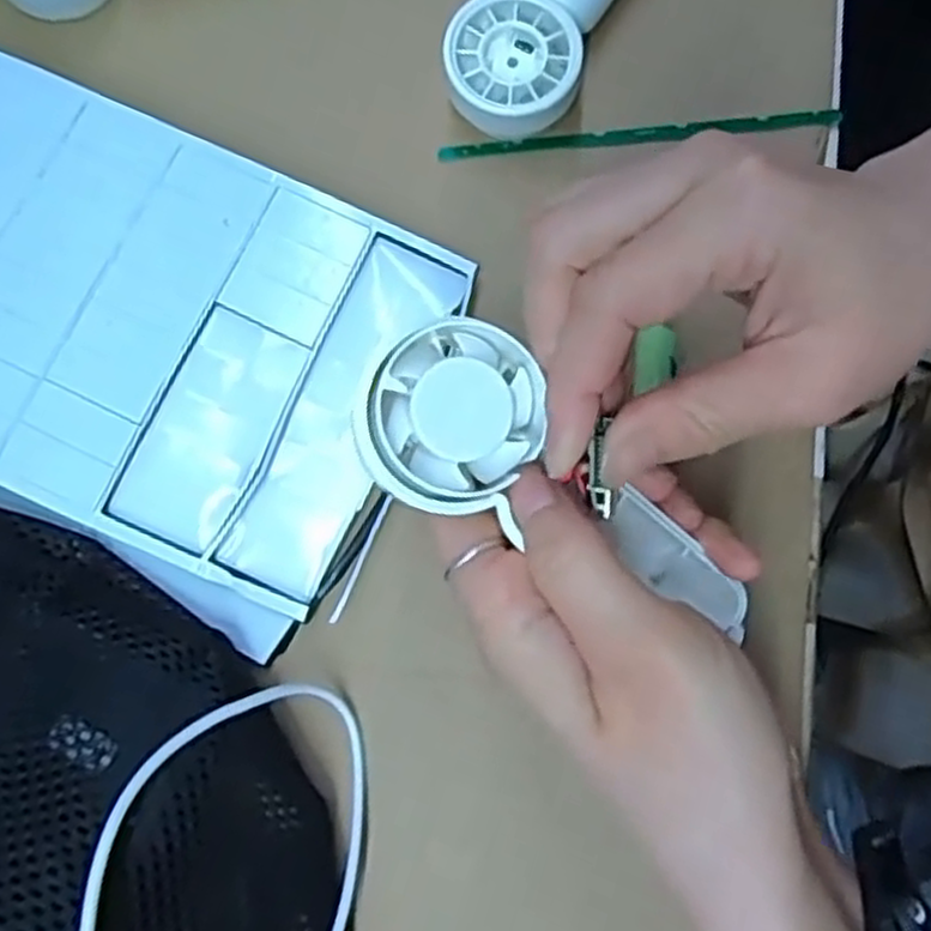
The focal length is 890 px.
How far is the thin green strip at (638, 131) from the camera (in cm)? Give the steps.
Edges: (436, 154), (841, 118)
Actual size ≈ 14.9 cm
Size in the image = √((841 − 436)² + (154 − 118)²) = 407 px
Distance from the camera = focal length × actual size / size in the image = 890 × 14.9 / 407 = 32.6 cm
